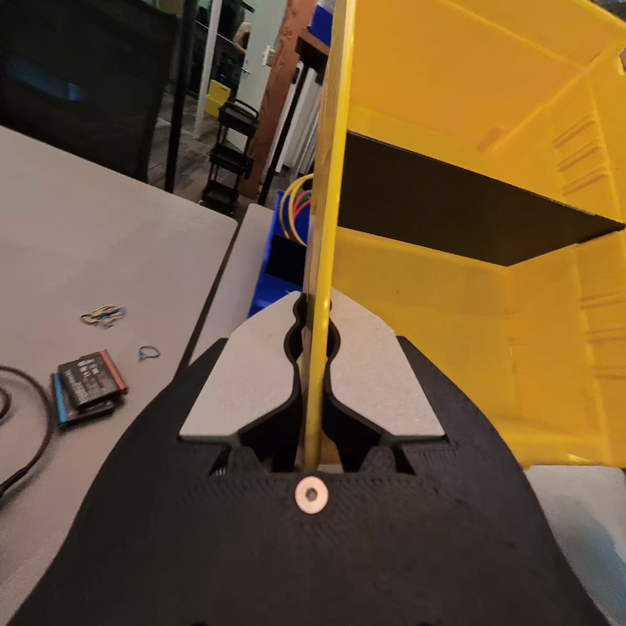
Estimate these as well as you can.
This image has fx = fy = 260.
What is the true 3D distance from the yellow bin near <474, 305> to the surface at <384, 256> in meters? 0.086 m
If you measured straight from the surface at <274, 63> to the surface at <591, 389> with a ruler, what would you get in meters? 2.803 m
Along the viewing direction, how far away is the surface at <534, 313> in meters? 0.205 m
depth from camera for the yellow bin near <474, 305>
[meters] 0.213 m
Depth to the surface at <591, 389>, please. [meters] 0.171 m
